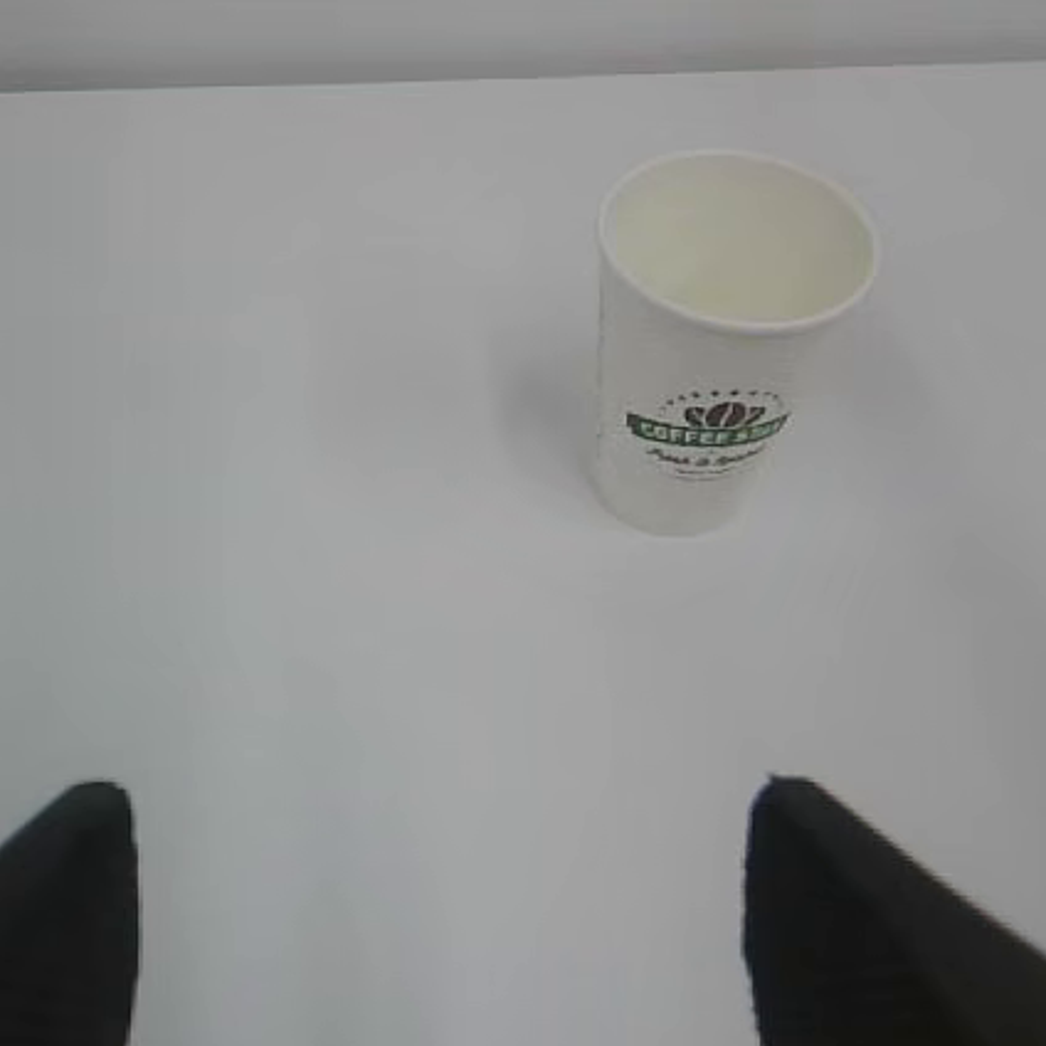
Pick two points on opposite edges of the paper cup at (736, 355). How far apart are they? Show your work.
Real size ≈ 12.3 cm
Endpoints: (733, 510), (740, 153)
Size in the image = √((740 - 733)² + (510 - 153)²) = 357 px
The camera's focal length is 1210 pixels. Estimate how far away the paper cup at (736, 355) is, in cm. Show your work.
Depth = focal length × real size / size in the image = 1210 × 12.3 / 357 = 41.7 cm
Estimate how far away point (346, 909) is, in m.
0.36
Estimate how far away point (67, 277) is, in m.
0.53
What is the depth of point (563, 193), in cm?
57.3
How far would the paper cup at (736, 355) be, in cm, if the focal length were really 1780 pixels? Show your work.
Depth = focal length × real size / size in the image = 1780 × 12.3 / 357 = 61.3 cm
